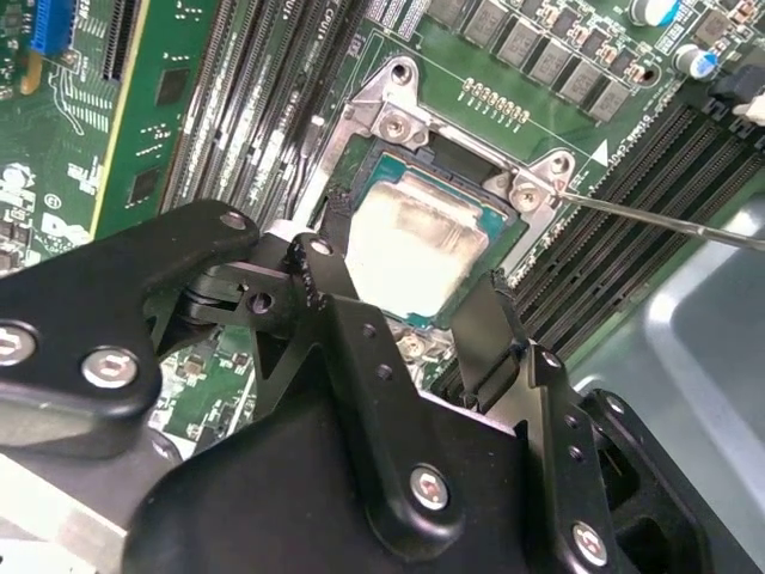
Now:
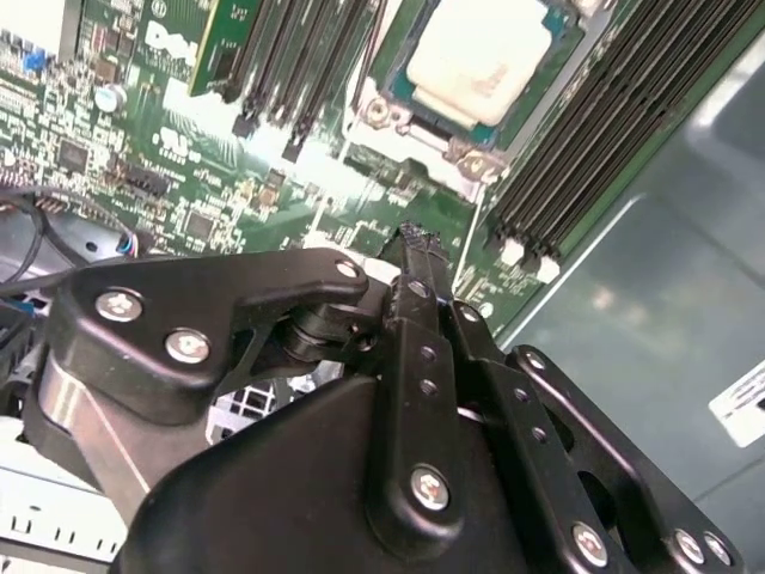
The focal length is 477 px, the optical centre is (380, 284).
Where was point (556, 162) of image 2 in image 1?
hidden
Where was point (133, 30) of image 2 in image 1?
[30, 218]
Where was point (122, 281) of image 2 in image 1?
on the gripper
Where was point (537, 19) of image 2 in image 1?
[472, 220]
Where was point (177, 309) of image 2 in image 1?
on the gripper
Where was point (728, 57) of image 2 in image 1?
[688, 249]
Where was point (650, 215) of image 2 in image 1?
hidden
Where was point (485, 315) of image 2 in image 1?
hidden
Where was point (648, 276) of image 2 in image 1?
hidden
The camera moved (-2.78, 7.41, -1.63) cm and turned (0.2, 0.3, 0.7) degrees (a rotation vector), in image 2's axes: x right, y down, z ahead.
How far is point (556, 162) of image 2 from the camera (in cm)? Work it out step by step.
Match in image 1: hidden, so can't triangulate
Estimated depth ≈ 20.0 cm
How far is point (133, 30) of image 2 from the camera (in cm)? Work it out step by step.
Match in image 1: (30, 218)
Lens distortion: small
Corrected for the turn = (30, 218) rotated by (-0.2, -0.3, -0.7) degrees = (26, 224)
Parallax in y = 224 - 30 = 194 px
Pixels from centre = 224 - 284 = -60 px
Depth = (focal length · move down - pixels from centre · move ahead) / parallax = (477 · 7.41 - (-60) · (-1.63)) / 194 = (3534.57 - 97.8) / 194 = 3436.77 / 194 = 17.7 cm
